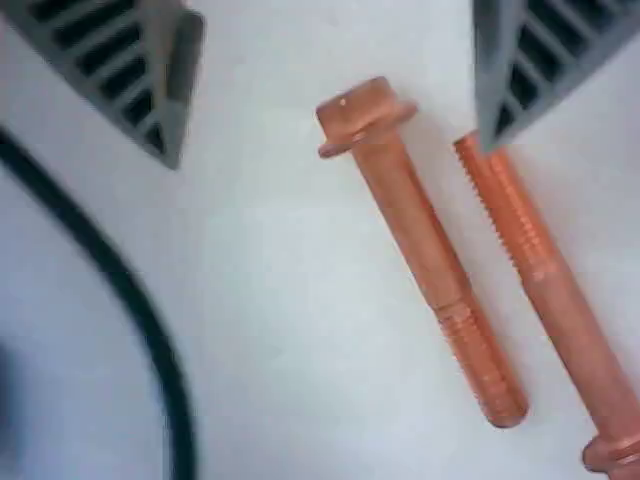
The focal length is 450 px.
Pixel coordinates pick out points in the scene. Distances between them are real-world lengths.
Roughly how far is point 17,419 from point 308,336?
0.10 metres

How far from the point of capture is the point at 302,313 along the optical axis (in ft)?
0.61

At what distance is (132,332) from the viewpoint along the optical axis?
16.5cm

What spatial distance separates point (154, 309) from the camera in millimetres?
169

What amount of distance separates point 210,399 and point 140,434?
0.03 meters

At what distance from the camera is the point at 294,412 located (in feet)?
0.57

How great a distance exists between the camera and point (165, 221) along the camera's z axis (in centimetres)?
17.7

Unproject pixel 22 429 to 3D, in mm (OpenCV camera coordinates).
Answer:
(-94, 64, 149)

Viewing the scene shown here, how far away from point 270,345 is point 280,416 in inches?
1.04

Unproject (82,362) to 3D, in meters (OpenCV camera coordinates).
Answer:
(-0.078, 0.044, 0.158)

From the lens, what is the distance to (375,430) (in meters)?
0.18

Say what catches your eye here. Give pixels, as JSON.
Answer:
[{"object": "black cable", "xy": [130, 310]}]

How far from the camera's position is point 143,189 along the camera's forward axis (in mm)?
177

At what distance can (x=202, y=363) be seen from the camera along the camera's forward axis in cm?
16.9

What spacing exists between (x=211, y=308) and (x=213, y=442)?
1.88 inches
